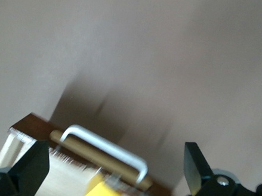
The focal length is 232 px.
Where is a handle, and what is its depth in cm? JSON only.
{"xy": [105, 145], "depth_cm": 41.3}
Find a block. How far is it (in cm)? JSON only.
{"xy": [101, 195], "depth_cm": 41.9}
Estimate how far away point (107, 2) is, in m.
0.508
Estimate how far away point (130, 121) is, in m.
0.558
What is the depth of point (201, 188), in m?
0.104
